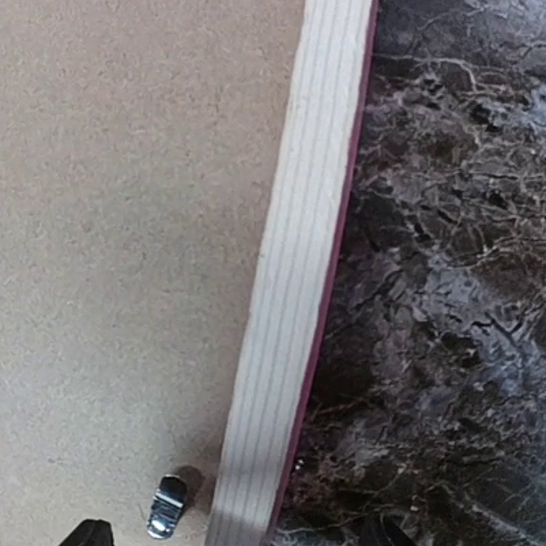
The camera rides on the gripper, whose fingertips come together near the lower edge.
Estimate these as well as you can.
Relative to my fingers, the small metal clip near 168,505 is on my left.
